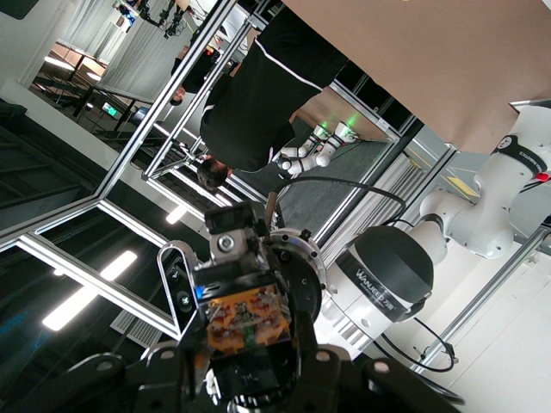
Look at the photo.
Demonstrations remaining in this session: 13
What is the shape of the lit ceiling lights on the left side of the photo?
The lit ceiling lights are long, narrow rectangular strips.

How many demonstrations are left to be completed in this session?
13 demonstrations

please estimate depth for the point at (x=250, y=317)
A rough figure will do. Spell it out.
Fourteen centimetres

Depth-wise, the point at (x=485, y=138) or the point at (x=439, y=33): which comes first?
The point at (x=439, y=33)

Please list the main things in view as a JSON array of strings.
["white robotic arms", "black gripper", "exposed circuit board", "metal frame", "black cables", "people in dark clothing", "brown tabletop", "ceiling lights"]

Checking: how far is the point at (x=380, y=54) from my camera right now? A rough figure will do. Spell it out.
One hundred twenty-one centimetres

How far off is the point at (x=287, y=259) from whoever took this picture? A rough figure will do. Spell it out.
Thirty-two centimetres

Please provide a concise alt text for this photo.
An upside-down view from a robot's wrist shows white robotic arms, metal framing and people in dark clothing in an indoor workspace.

